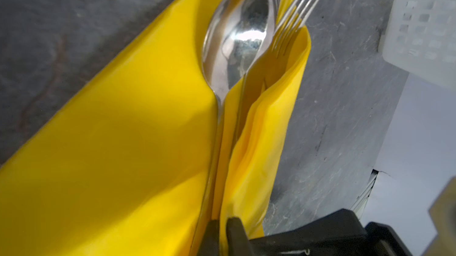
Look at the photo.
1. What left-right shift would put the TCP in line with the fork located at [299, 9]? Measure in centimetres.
right 5.0
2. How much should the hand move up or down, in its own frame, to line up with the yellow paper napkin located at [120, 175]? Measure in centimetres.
up 2.7
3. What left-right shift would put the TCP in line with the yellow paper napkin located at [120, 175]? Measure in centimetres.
left 4.1
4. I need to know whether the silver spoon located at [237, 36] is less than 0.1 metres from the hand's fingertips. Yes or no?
yes
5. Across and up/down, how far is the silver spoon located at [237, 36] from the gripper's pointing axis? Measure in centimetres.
right 0.8, up 7.6
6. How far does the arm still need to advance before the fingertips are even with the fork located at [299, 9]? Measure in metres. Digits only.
0.078
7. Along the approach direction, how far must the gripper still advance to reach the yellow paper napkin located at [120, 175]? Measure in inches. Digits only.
0.2
